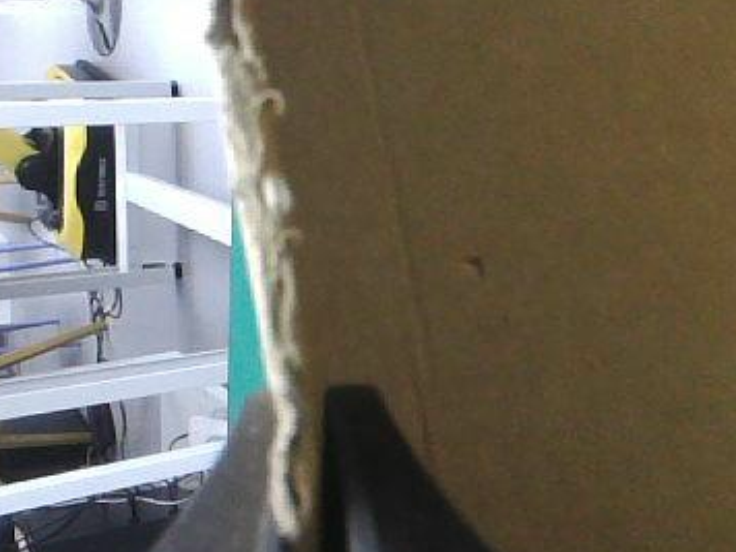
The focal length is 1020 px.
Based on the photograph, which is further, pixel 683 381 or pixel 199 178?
pixel 199 178

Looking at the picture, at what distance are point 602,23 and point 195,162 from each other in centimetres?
277.5

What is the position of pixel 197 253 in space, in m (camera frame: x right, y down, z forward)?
(-0.493, -0.065, 2.930)

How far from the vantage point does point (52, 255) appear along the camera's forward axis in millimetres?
3607

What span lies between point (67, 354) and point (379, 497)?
3803 mm

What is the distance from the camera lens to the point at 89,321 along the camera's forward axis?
3.71 metres

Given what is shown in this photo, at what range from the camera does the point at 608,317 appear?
0.502 feet

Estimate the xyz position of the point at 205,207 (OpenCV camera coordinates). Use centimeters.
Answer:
(-41.9, -17.6, 261.4)

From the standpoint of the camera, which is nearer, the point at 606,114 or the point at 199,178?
the point at 606,114

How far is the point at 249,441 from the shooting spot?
10.2 centimetres

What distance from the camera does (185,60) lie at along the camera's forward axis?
291.2 centimetres

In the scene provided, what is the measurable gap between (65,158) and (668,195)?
334.9 cm

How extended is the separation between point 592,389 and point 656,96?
0.155ft

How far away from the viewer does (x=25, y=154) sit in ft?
11.31

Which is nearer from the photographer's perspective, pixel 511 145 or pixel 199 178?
pixel 511 145

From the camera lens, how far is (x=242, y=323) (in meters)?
0.66

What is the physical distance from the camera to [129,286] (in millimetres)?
3209

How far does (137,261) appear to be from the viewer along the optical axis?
320.0cm

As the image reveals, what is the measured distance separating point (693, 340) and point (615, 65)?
43mm

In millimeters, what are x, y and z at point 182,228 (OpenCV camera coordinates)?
(-553, -142, 3027)

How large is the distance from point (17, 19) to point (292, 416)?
4.41 meters
